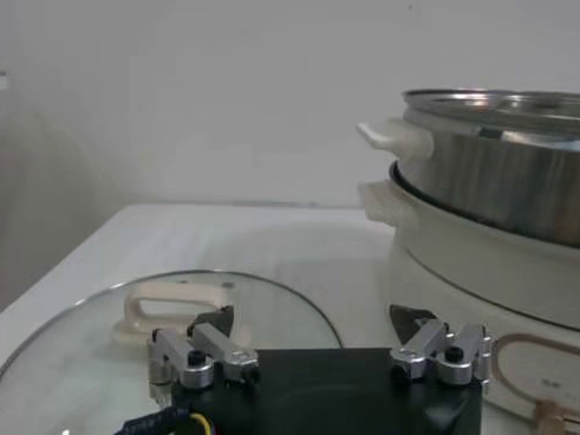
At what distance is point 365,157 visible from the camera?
2.156ft

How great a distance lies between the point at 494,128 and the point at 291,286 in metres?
0.284

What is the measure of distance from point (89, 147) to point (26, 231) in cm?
21.3

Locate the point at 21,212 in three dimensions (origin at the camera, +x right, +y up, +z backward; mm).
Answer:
(-484, 9, -698)

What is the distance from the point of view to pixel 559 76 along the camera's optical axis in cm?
60.4

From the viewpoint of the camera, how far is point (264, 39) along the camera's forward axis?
59.1 cm

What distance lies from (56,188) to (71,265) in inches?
10.62

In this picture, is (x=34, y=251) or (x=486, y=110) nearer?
(x=486, y=110)

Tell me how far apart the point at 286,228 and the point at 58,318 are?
32.6 centimetres

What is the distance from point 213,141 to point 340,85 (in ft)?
0.743

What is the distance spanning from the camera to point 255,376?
151 mm

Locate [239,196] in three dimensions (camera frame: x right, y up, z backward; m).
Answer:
(-0.089, 0.036, -0.686)

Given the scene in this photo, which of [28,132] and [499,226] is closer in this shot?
[499,226]

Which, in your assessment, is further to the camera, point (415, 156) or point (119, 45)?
point (119, 45)

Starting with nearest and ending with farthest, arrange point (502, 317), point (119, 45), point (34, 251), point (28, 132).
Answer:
point (502, 317) < point (119, 45) < point (28, 132) < point (34, 251)

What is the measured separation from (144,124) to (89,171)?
134 mm

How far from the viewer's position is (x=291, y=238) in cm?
57.2

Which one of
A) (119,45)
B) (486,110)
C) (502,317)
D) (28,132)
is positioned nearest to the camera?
(486,110)

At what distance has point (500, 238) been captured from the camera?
0.806 feet

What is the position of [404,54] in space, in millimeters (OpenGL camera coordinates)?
(177, 250, -596)

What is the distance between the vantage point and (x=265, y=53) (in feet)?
1.962

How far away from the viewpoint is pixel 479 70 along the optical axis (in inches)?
23.72

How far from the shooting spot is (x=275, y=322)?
38.5 cm
